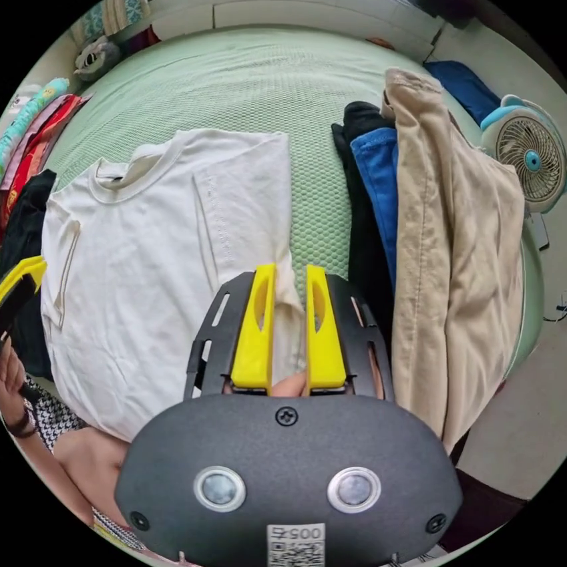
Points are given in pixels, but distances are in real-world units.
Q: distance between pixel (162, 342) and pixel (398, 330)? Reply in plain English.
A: The distance separating pixel (162, 342) and pixel (398, 330) is roughly 23.3 cm.
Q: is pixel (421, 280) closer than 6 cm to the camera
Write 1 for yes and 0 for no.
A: 0
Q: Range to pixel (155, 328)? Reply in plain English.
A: Measured from the camera, pixel (155, 328) is 18.8 cm away.
